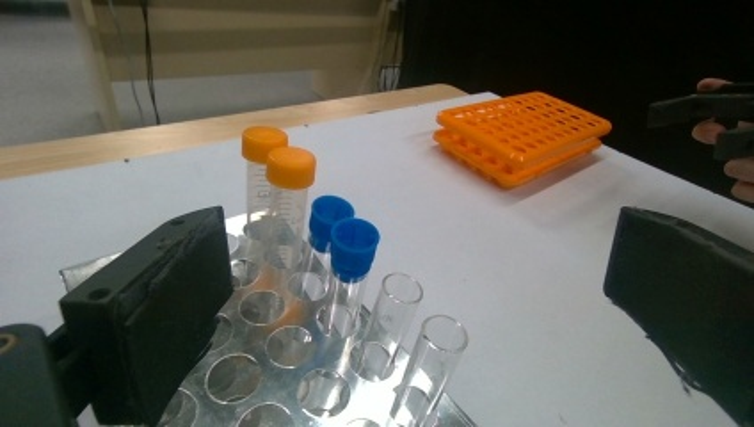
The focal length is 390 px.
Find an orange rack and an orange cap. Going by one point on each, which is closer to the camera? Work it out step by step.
Orange rack: pixel (514, 136), depth ≈ 44.1 cm
Orange cap: pixel (262, 137), depth ≈ 17.4 cm
Depths: 17.4 < 44.1
Closer: orange cap
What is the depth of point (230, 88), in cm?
220.3
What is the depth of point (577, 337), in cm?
27.7
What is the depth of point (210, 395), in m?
0.13
